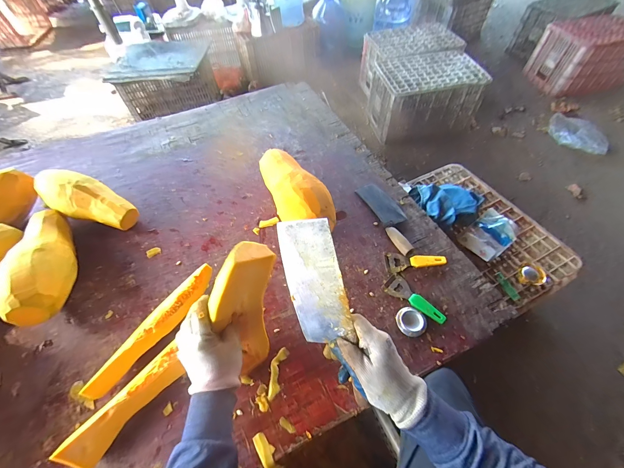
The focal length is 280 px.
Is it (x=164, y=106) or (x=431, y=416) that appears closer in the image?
(x=431, y=416)

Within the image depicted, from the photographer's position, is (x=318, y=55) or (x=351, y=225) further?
(x=318, y=55)

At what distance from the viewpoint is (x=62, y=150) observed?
92.5 cm

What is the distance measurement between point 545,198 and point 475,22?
1015 mm

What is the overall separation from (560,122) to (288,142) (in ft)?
3.663

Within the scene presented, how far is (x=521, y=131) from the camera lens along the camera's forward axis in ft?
3.979

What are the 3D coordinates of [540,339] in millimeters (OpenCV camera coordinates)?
(674, 311, 818)

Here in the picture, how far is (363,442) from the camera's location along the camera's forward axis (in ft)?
2.427

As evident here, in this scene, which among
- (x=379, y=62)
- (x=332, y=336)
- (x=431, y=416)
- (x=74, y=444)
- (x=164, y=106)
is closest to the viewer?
(x=431, y=416)

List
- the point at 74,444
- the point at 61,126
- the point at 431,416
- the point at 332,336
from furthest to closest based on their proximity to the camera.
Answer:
the point at 61,126 → the point at 74,444 → the point at 332,336 → the point at 431,416

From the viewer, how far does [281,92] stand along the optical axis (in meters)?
1.066

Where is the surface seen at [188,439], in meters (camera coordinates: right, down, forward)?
(-0.154, 0.256, 0.345)

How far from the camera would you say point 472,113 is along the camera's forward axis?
1237 millimetres

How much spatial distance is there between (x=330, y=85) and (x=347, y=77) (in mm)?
105

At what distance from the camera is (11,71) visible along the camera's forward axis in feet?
5.175

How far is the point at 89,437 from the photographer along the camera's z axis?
0.475 m

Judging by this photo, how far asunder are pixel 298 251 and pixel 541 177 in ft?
3.905

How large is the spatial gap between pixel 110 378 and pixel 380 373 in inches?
21.15

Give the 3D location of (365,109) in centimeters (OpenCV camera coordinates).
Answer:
(27.9, -65.5, 145.4)

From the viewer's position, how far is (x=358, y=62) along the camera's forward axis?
154.0 centimetres

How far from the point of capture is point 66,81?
5.284 feet

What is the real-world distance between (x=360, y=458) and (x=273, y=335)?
42.0 centimetres

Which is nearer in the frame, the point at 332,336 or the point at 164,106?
the point at 332,336
